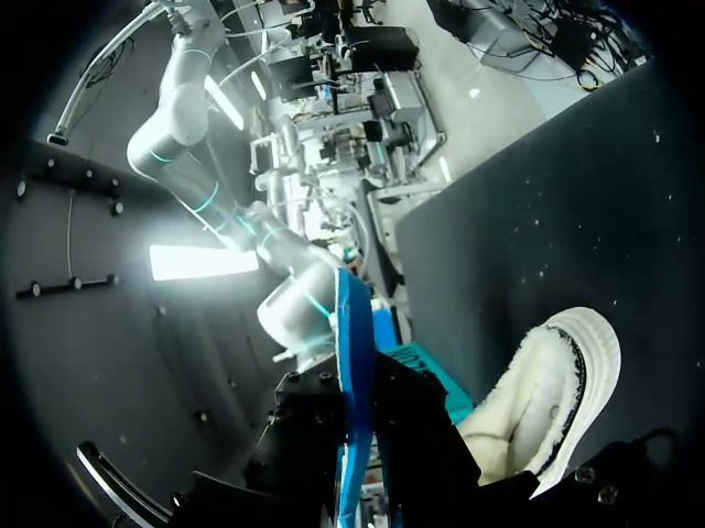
Query: Could you estimate how far the blue strip located at column 349, row 373 is from the camera?
Result: approximately 8.2 cm
Query: Tell me whether the spot at pixel column 446, row 250 is closer to the camera than the spot at pixel column 180, row 337.
Result: yes
Query: Out of the spot at pixel column 401, row 130 and the spot at pixel column 479, row 184, which is closer in?
Result: the spot at pixel column 479, row 184
Query: Say which is more distant from the camera: the spot at pixel column 283, row 266 or the spot at pixel column 510, row 376.
Result: the spot at pixel column 283, row 266
